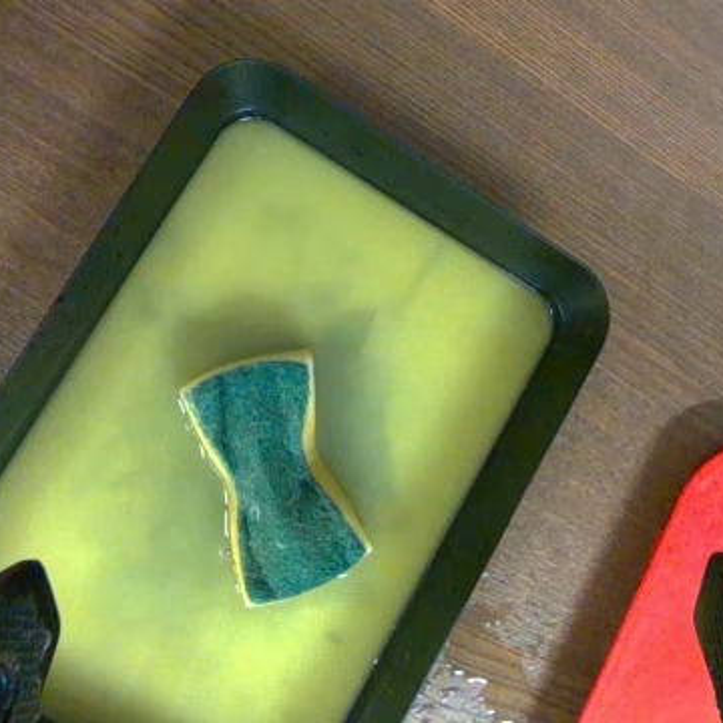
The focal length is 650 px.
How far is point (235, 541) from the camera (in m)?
0.250
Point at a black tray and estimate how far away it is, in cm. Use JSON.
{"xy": [248, 89], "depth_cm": 26.2}
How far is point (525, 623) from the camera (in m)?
0.298
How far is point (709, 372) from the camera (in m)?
0.321
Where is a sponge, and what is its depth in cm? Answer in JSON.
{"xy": [296, 535], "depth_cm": 24.8}
